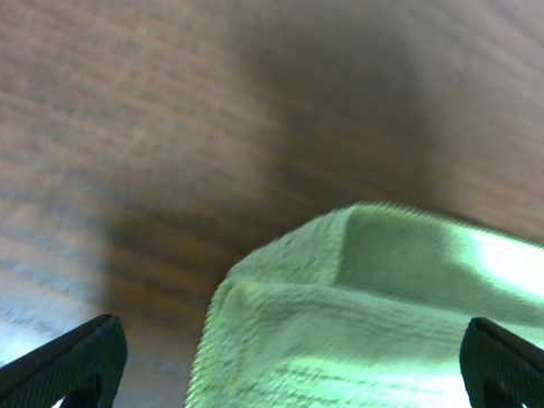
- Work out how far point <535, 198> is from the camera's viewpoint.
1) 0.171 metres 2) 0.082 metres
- 1
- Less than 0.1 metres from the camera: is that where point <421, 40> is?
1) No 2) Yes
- 1
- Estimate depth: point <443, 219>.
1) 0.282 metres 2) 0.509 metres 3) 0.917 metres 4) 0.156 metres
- 4
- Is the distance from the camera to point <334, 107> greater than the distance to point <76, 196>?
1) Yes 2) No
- 1
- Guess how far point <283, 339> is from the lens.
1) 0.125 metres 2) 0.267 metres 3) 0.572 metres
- 1
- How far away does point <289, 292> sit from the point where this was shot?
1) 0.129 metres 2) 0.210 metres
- 1
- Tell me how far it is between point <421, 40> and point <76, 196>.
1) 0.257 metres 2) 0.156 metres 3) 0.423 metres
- 2
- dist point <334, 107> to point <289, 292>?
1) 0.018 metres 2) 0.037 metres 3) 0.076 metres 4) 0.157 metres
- 3
